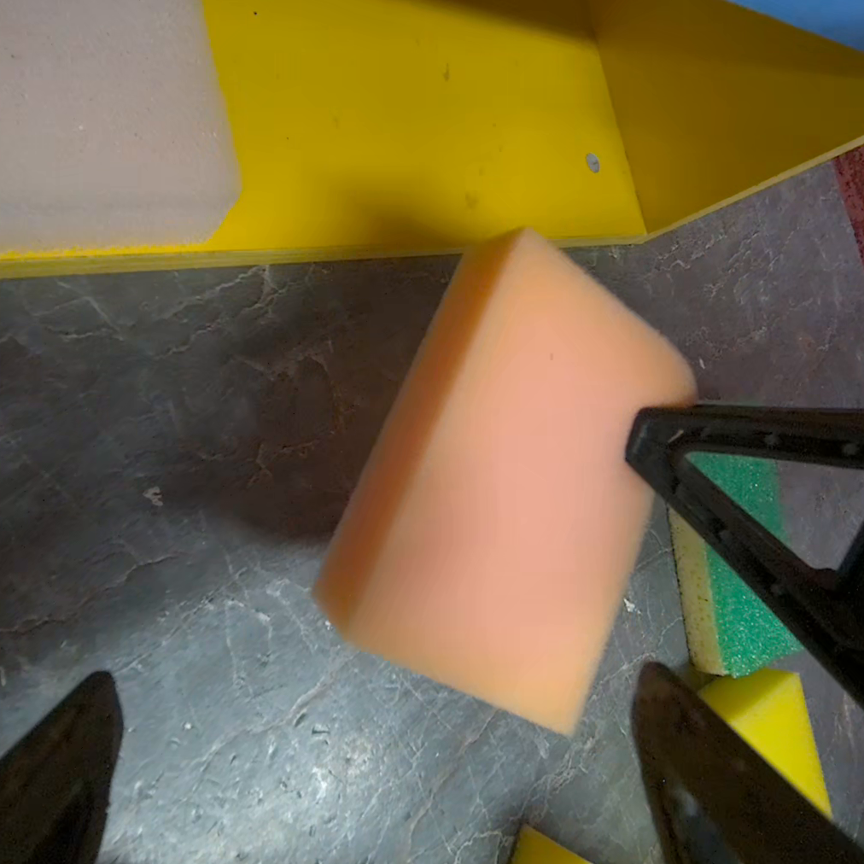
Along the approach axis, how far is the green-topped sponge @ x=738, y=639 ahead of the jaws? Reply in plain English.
Estimated 12.0 cm.
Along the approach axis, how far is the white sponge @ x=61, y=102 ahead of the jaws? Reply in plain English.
Estimated 8.6 cm.
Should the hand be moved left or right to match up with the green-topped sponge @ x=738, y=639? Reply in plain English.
Right!
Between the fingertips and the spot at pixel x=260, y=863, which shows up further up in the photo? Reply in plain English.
The fingertips are further up in the photo.
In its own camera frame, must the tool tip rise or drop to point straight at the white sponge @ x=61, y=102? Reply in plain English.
Up, as the camera sees it.
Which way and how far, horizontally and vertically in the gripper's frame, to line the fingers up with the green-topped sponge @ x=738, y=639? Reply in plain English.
Shift 16.6 cm right and 13.1 cm down.
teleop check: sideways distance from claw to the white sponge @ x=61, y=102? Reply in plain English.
It's 7.2 cm left.
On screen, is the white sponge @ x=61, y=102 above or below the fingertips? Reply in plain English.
In the picture, the white sponge @ x=61, y=102 is above the fingertips.
